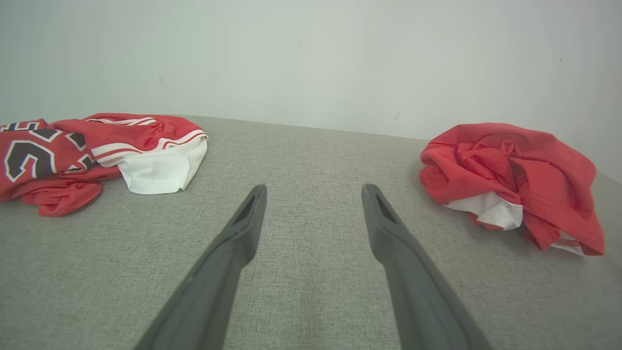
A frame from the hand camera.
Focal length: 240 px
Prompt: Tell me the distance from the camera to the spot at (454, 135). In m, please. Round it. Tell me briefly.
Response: 0.32 metres from the camera.

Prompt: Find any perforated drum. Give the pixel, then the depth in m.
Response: I can't find the perforated drum in this picture.

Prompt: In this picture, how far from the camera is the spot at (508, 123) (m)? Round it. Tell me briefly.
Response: 0.65 metres or so.

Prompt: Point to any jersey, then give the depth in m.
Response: (91, 150), 0.24 metres

